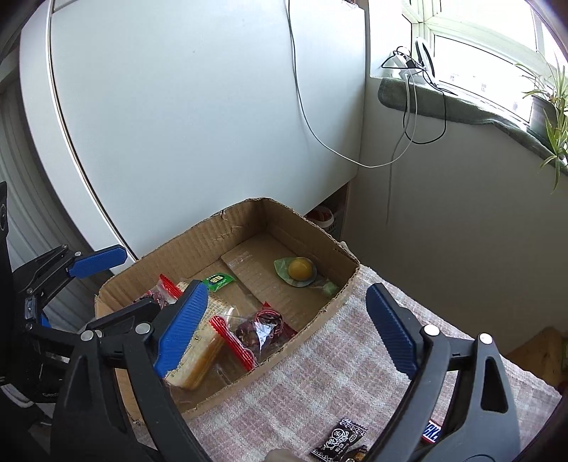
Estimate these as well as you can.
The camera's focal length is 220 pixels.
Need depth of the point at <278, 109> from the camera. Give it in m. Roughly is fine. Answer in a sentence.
The depth of the point at <278, 109> is 0.33 metres.
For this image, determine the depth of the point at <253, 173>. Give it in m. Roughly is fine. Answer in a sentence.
The point at <253, 173> appears at a camera distance of 0.36 metres.
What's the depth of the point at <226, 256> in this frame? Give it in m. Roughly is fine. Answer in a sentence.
The camera is separated from the point at <226, 256> by 0.29 metres.
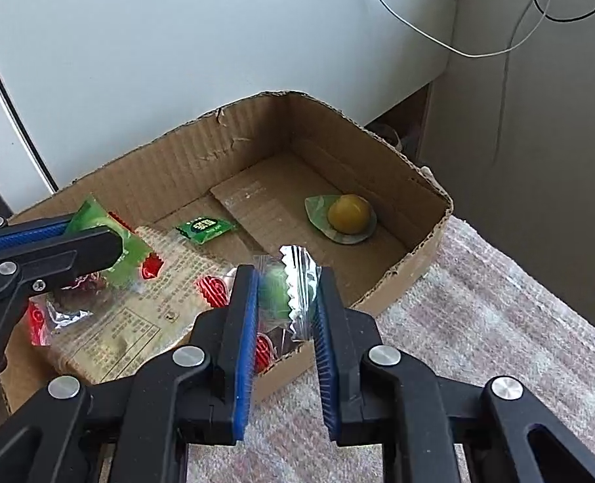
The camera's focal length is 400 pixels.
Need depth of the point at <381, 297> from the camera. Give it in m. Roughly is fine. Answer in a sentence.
The depth of the point at <381, 297> is 0.21 metres.
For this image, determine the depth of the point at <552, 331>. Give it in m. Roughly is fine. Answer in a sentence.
The point at <552, 331> appears at a camera distance of 0.23 metres.
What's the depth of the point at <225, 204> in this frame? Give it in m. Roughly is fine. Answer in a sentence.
The camera is separated from the point at <225, 204> by 0.30 metres.
